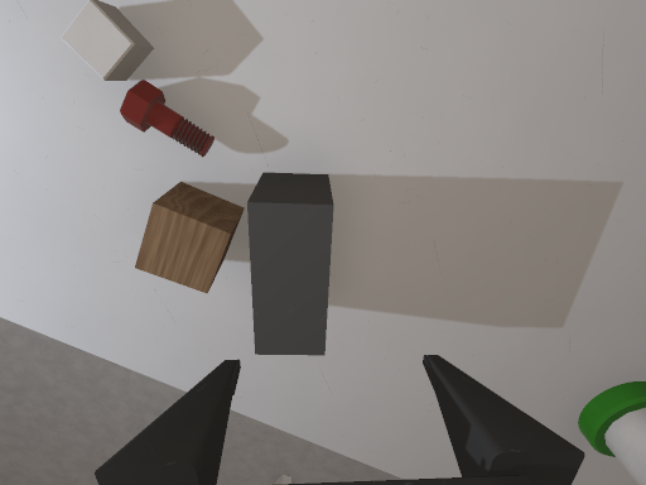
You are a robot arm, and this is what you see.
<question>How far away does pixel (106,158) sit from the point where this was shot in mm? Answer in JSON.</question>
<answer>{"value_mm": 238}</answer>
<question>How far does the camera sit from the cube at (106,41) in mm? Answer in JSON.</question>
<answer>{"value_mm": 185}</answer>
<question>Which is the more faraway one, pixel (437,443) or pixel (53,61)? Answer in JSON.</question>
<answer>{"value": "pixel (437,443)"}</answer>
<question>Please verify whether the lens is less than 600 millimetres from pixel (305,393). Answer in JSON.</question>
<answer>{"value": true}</answer>
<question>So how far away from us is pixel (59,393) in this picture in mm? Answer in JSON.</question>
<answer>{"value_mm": 1579}</answer>
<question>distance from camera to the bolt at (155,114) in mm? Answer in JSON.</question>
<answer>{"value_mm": 208}</answer>
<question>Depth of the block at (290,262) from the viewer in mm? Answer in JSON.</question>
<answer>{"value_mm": 201}</answer>
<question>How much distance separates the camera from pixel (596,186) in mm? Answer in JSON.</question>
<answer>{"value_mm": 256}</answer>
